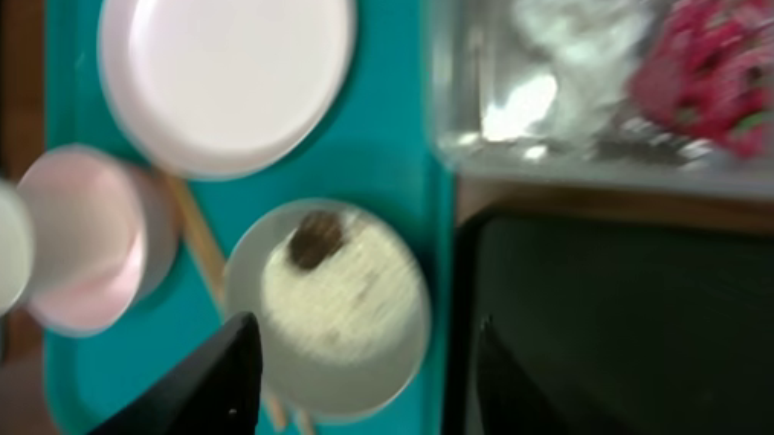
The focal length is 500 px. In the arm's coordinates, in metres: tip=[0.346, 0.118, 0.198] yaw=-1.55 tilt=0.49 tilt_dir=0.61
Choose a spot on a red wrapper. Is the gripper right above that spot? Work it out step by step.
Red wrapper: pixel (701, 81)
Going straight down, the gripper lands at: (467, 211)
Error right in the picture ~ 0.105 m
Error up in the picture ~ 0.067 m
Picture right, in the arm's axes = (cos(yaw), sin(yaw)) = (cos(-1.55), sin(-1.55)) = (0.021, -1.000)
Picture up, in the arm's axes = (-sin(yaw), cos(yaw)) = (1.000, 0.021)
Move = error right * picture right + error up * picture up = 0.105 * (0.021, -1.000) + 0.067 * (1.000, 0.021) = (0.069, -0.104) m
Goal = tip + move = (0.346, 0.118) + (0.069, -0.104) = (0.415, 0.014) m
Distance to move = sqrt(0.069**2 + (-0.104)**2) = 0.125 m
Lined up (within 0.02 m)? 0.125 >= 0.02, so no
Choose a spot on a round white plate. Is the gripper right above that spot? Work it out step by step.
Round white plate: pixel (226, 20)
Going straight down, the gripper lands at: (467, 211)
Error right in the picture ~ -0.163 m
Error up in the picture ~ 0.121 m
Picture right, in the arm's axes = (cos(yaw), sin(yaw)) = (cos(-1.55), sin(-1.55)) = (0.021, -1.000)
Picture up, in the arm's axes = (-sin(yaw), cos(yaw)) = (1.000, 0.021)
Move = error right * picture right + error up * picture up = -0.163 * (0.021, -1.000) + 0.121 * (1.000, 0.021) = (0.118, 0.166) m
Goal = tip + move = (0.346, 0.118) + (0.118, 0.166) = (0.464, 0.284) m
Distance to move = sqrt(0.118**2 + 0.166**2) = 0.204 m
Lined up (within 0.02 m)? 0.204 >= 0.02, so no
